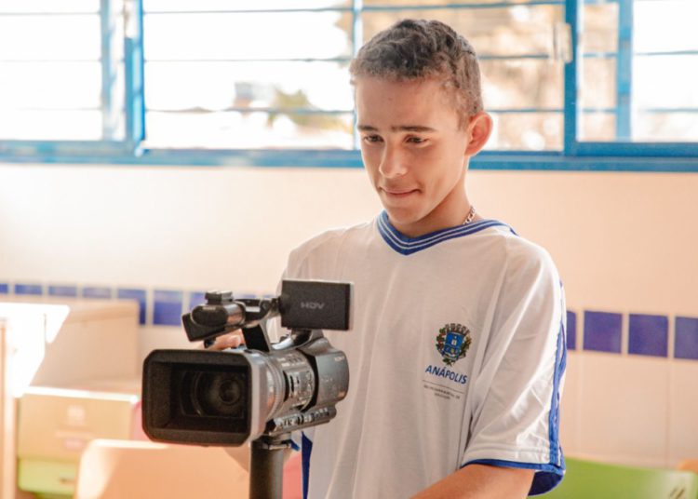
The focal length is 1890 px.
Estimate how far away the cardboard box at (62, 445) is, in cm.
376.4
